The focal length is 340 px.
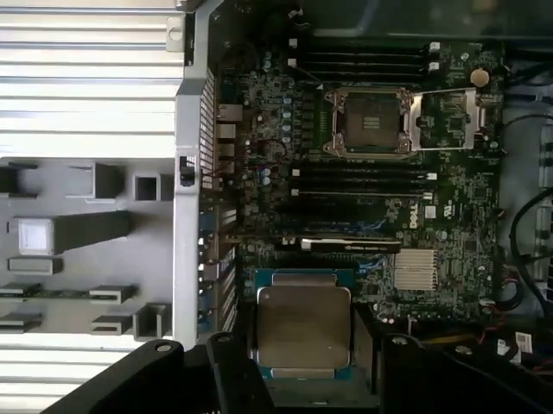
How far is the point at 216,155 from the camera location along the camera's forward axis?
34.3 cm

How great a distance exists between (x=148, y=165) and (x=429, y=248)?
0.330 m

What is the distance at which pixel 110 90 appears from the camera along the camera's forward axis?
1.295 feet

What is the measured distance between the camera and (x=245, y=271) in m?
0.377

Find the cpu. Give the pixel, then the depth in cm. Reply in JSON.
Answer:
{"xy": [302, 326], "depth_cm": 15.6}

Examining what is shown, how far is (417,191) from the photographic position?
1.207 feet

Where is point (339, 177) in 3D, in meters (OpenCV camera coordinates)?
(0.066, -0.037, 0.367)

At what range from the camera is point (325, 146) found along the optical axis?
0.367 meters

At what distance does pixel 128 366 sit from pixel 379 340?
8.3cm

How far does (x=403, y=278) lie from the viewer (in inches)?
14.58

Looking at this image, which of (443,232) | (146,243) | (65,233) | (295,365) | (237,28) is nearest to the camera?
(295,365)

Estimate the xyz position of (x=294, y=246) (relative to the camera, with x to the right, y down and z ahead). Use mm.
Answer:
(18, 38, 372)

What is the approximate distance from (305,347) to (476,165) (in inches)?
12.47

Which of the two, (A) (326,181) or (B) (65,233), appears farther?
(A) (326,181)

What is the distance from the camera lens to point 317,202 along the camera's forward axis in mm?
370

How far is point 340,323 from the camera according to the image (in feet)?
0.510

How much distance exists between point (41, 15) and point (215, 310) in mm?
400
